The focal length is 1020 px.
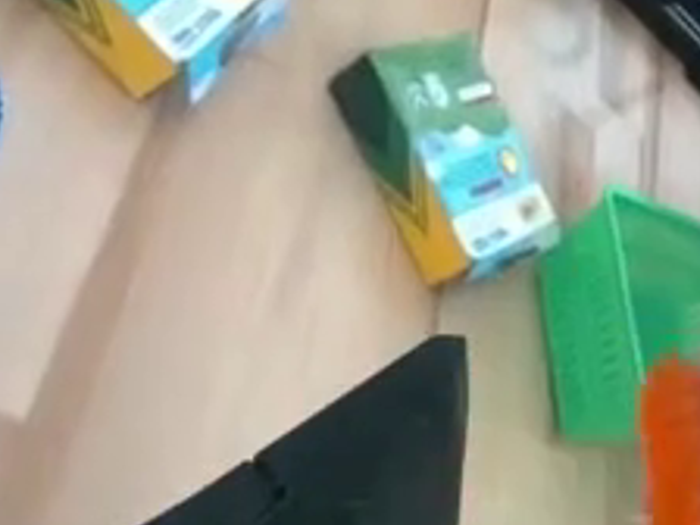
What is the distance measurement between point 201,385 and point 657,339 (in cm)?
28.1

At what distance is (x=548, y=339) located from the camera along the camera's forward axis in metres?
0.460

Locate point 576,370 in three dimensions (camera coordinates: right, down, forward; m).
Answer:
(0.100, 0.048, 0.443)

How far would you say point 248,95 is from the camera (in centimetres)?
39.8

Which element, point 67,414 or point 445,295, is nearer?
point 67,414

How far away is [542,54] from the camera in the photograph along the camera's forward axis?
55.3 centimetres

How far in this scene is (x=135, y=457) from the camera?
0.321m

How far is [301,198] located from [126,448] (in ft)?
0.394

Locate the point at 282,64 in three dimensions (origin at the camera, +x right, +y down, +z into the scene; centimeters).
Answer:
(-2.5, -8.0, 41.7)

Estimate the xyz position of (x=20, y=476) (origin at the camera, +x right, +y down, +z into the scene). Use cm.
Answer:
(-8.5, 5.6, 29.8)

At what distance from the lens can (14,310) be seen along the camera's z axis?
313 mm

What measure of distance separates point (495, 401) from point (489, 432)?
0.049 ft

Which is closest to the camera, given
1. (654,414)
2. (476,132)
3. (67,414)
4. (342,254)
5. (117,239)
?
(654,414)

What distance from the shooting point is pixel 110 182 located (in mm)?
347

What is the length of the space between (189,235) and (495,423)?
0.151 m

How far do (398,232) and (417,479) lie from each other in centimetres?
34.4

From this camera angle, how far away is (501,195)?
0.437 meters

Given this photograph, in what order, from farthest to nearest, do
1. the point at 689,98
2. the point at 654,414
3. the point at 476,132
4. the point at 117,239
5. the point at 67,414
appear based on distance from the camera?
1. the point at 689,98
2. the point at 476,132
3. the point at 117,239
4. the point at 67,414
5. the point at 654,414

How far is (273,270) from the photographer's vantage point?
37.7 cm

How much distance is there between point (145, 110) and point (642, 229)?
0.236m

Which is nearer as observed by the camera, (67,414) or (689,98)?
(67,414)

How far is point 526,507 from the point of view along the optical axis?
42.1 centimetres

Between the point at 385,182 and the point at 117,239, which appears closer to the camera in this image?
the point at 117,239
